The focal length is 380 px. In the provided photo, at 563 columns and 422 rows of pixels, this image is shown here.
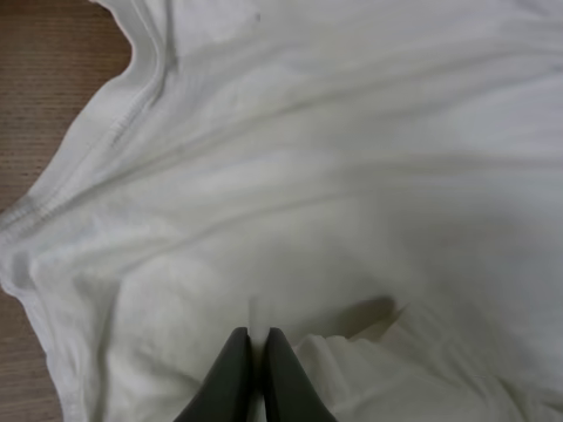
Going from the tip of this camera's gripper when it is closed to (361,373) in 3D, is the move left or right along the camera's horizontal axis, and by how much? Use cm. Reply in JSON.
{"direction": "right", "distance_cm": 4.9}

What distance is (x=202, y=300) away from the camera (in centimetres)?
19.8

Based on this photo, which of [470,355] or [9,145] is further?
[470,355]

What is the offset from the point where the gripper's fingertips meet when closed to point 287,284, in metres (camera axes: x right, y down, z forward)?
(0.009, 0.005, 0.110)

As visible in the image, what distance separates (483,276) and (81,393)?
0.232m

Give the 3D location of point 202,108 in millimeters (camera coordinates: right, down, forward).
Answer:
(-39, -51, 186)

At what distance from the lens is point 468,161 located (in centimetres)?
21.9

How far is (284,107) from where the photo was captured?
0.639 ft

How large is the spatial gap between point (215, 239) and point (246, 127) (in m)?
0.060

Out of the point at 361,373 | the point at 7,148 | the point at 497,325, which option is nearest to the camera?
the point at 7,148

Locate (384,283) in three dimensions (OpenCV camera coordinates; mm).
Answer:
(57, 40, 215)

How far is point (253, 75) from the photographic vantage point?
0.190 metres

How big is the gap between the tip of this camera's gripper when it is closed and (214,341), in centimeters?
11.7

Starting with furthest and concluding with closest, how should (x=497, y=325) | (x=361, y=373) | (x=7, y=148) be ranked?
1. (x=497, y=325)
2. (x=361, y=373)
3. (x=7, y=148)

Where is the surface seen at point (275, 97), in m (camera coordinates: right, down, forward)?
(-0.003, -0.057, 0.193)

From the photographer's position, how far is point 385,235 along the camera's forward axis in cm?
21.4

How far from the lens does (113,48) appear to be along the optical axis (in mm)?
175

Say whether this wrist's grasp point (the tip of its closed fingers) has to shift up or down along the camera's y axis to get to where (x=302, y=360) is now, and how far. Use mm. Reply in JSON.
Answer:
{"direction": "down", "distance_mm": 47}

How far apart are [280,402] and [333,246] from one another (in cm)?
15.1

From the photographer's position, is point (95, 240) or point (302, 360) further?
point (302, 360)

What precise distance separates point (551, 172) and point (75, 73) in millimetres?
265

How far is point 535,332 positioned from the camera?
23.1cm

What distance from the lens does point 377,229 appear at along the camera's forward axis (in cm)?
21.3

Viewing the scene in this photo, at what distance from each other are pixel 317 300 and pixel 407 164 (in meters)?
0.089

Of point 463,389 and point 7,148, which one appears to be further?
point 463,389

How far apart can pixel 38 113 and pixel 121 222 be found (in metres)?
0.064

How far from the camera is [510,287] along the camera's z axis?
23.1cm
